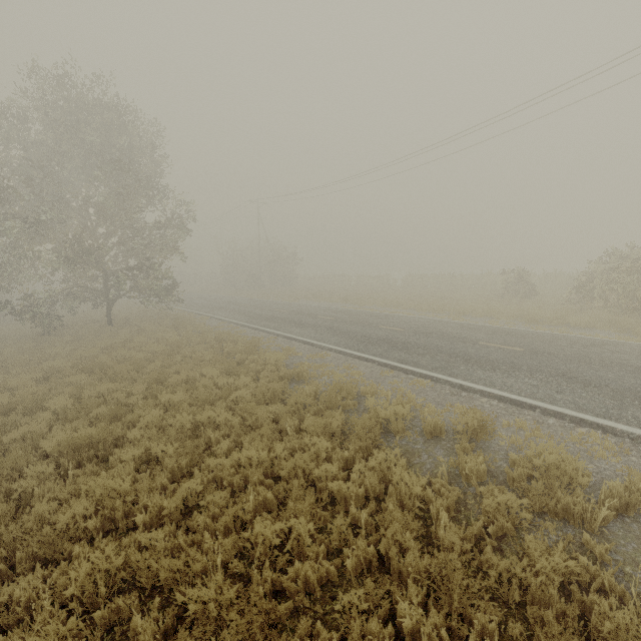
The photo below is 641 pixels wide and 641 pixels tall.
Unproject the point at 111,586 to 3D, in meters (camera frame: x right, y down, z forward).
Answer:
(-2.70, 3.44, 4.15)

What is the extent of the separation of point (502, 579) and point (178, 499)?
456 cm

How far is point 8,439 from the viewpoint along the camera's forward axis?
7352 mm

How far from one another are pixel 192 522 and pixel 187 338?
1279 centimetres

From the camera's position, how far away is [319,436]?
6645 millimetres

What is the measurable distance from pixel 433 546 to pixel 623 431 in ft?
15.7

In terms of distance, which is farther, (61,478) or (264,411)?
(264,411)

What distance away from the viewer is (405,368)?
10.4m

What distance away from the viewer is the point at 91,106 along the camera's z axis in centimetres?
1534

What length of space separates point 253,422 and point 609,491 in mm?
6358

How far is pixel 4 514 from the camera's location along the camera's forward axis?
4.71 metres

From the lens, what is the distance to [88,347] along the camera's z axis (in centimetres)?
1563

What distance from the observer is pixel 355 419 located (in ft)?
23.0

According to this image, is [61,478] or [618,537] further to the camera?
[61,478]

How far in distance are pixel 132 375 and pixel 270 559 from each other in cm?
920

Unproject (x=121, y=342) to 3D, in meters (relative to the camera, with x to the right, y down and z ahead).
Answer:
(-9.70, 1.05, 15.63)

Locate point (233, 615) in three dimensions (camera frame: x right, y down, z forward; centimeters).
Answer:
(-89, 304, 330)

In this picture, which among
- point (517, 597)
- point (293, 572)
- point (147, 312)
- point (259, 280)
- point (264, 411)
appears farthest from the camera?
point (259, 280)

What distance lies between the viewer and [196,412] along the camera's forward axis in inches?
323

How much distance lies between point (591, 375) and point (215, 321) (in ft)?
65.5

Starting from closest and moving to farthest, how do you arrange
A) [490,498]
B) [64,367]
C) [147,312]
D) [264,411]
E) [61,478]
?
[490,498]
[61,478]
[264,411]
[64,367]
[147,312]

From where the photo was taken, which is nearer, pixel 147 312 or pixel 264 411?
pixel 264 411

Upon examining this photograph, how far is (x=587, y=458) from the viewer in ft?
18.7
